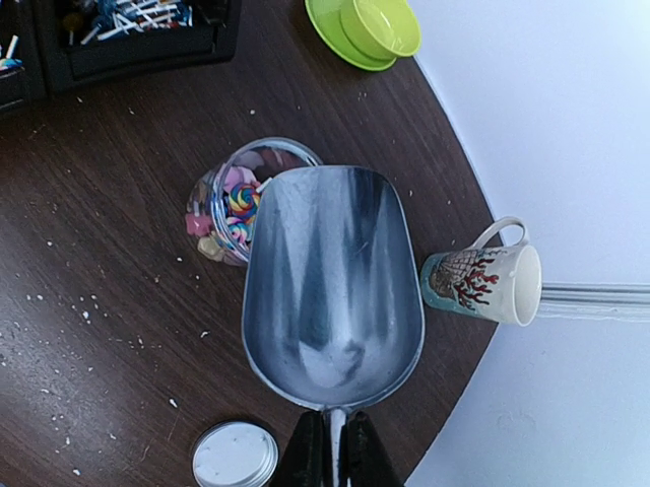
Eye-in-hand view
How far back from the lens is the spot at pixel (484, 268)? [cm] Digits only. 35.7
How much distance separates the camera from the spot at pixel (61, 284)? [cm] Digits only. 20.6
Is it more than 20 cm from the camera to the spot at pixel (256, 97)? yes
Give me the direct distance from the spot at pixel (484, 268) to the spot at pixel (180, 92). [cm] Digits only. 35.6
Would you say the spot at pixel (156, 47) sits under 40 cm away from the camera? yes
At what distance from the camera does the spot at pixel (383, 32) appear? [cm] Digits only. 39.3
